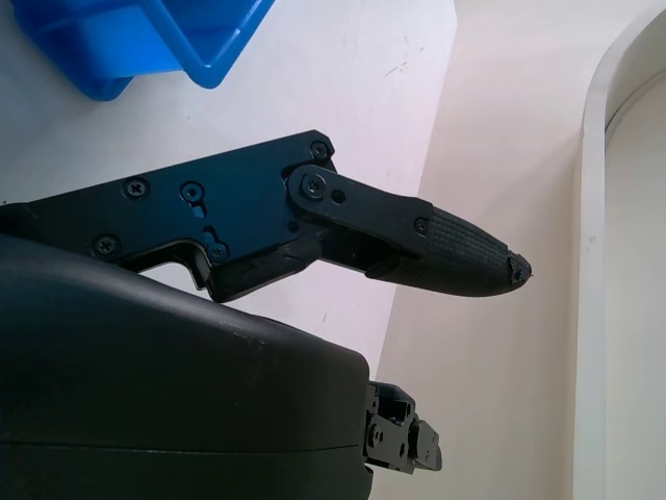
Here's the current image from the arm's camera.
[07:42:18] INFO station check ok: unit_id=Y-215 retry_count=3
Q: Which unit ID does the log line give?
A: The log line gives the unit ID as Y-215.
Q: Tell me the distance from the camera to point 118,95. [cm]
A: The depth is 19.9 centimeters.
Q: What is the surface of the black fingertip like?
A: It has a fine, textured grid-like pattern.
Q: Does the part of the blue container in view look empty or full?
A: It looks empty.
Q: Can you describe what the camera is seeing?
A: A black robotic gripper with jointed, screwed-together fingers reaches in from the left over a pale surface. Part of a blue plastic container shows at the top left, and a white raised edge with a rounded corner runs down the right side.
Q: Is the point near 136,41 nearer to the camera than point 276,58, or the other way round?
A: Going with the point near 136,41.
